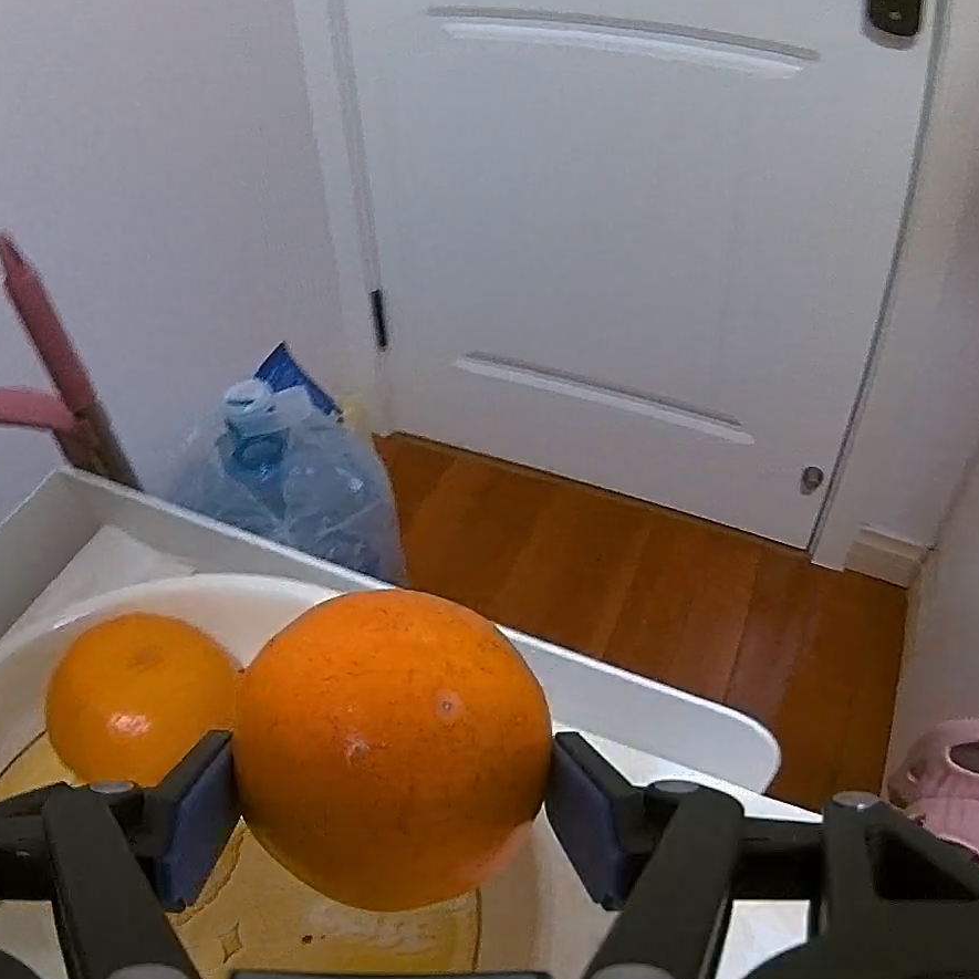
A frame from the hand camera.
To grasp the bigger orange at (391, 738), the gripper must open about 50 mm.
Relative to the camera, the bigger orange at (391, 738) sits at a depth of 118 mm.
